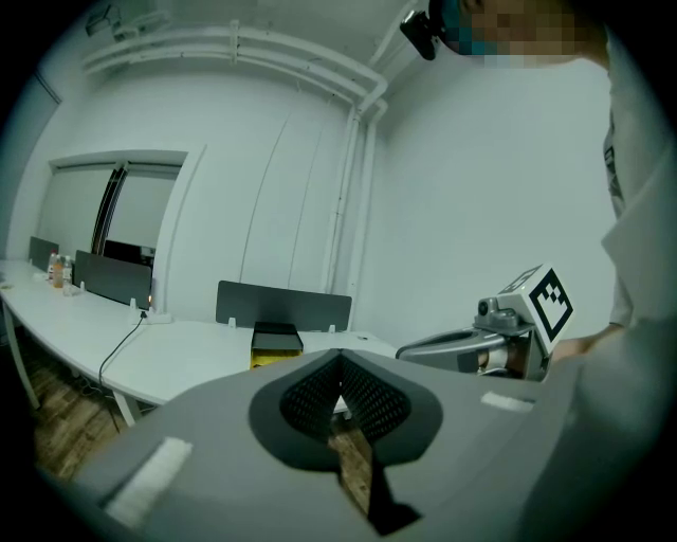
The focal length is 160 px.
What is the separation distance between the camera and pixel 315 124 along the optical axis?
1082 mm

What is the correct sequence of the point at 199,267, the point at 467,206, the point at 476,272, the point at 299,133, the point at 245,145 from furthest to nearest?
the point at 299,133
the point at 245,145
the point at 199,267
the point at 467,206
the point at 476,272

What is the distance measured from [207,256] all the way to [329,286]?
78.4cm

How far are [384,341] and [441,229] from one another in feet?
2.584

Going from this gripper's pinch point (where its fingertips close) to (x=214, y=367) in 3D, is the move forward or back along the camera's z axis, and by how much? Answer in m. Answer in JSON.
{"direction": "forward", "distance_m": 0.290}

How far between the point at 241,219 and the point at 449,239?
1.211 m

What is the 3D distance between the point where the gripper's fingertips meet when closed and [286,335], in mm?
687

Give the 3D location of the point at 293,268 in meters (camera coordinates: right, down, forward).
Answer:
(-0.299, -0.011, 1.028)

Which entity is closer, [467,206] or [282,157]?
[467,206]

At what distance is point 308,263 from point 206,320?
2.454 ft

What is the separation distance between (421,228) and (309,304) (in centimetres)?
84.0

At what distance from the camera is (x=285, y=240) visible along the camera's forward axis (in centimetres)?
100.4

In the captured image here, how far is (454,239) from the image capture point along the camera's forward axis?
0.720 metres

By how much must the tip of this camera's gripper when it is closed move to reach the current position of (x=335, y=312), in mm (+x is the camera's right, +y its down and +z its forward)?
(-28, 225, 905)

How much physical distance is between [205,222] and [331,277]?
0.877 metres

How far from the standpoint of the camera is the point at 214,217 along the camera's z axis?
0.808 metres

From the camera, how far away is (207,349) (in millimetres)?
484

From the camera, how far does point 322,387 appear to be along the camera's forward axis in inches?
3.00

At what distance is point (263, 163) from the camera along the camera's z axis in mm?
929

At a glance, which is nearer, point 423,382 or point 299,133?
point 423,382

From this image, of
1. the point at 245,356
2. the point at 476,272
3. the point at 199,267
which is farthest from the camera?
the point at 199,267

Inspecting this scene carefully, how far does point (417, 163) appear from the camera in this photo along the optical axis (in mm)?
1005

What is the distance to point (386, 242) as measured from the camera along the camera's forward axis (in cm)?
118.4

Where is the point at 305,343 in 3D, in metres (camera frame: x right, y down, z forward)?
(-0.176, 0.384, 0.781)

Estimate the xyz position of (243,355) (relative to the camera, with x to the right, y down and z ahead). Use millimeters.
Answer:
(-376, 338, 534)

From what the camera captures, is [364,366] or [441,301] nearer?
[364,366]

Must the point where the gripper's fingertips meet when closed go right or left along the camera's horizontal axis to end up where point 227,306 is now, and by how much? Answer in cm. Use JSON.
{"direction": "left", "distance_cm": 60.5}
